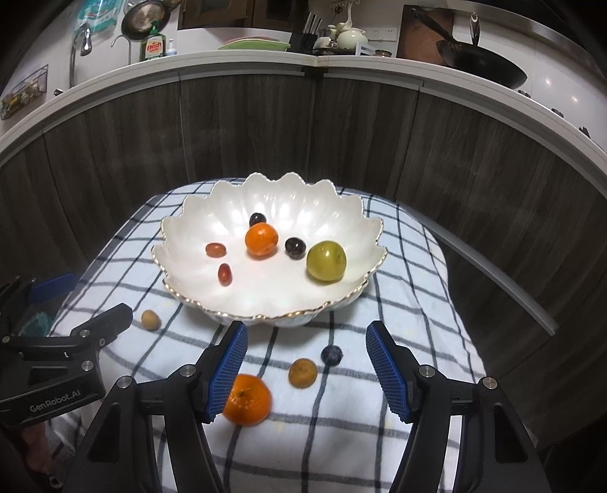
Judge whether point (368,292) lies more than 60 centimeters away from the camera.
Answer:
Nope.
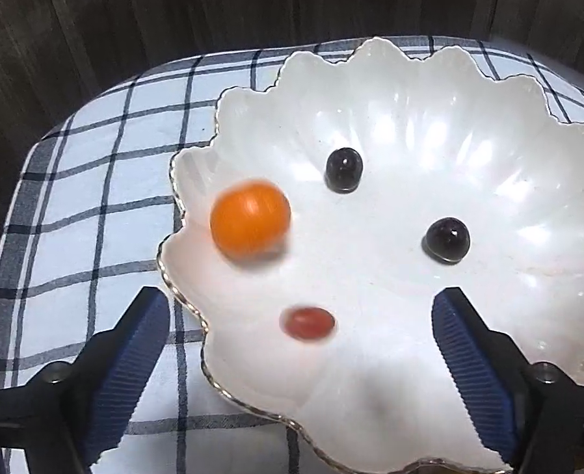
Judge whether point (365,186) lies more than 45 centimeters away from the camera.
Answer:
Nope.
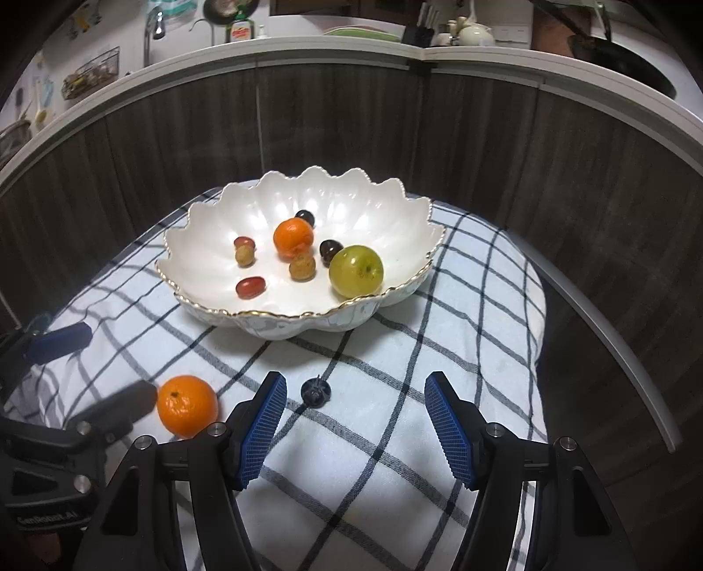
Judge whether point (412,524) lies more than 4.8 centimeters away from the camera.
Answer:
Yep.
